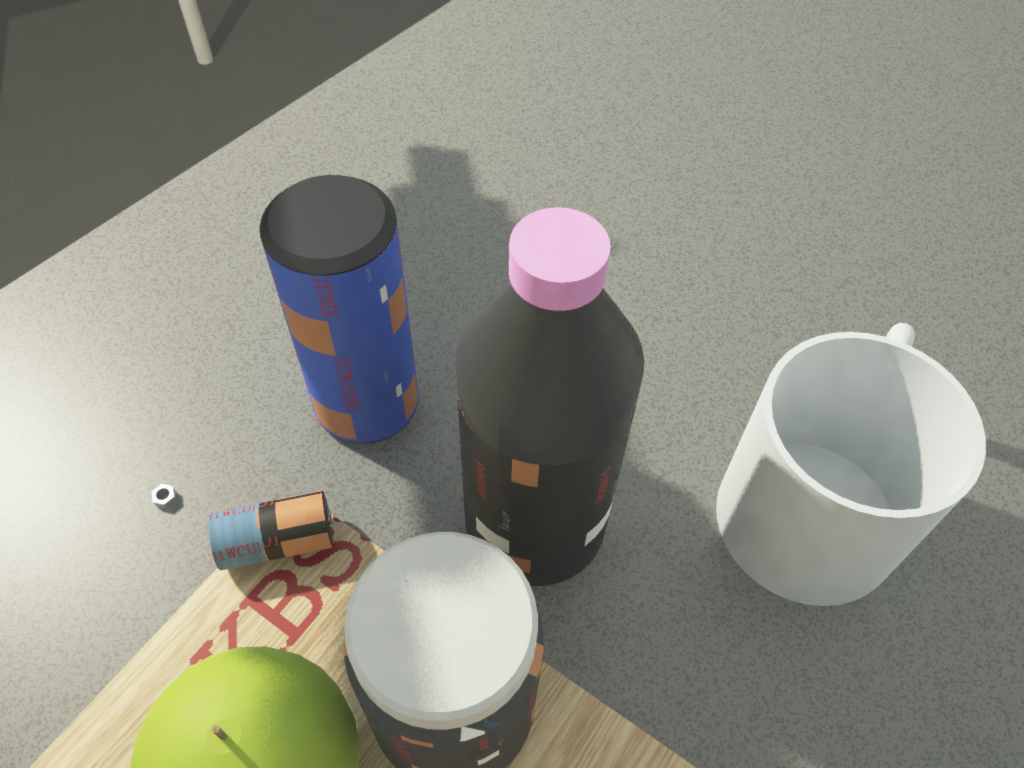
which is nearer, the bottle at (547, 399) or the battery at (270, 530)
the bottle
Please give distance of the nut at (161, 491) from point (527, 564). [centimetres]
17.9 cm
How far do you reckon the bottle at (547, 399) is from the battery at (270, 530) in centimetres?
16.4 cm
What is the distance between the camera and the mug at (859, 450) in centimetres?
43.0 cm
depth from camera for the nut at (161, 491)
[centimetres]
42.5 cm
How distant is point (503, 759) from the mug at (859, 450) in centimetres?
22.2 cm
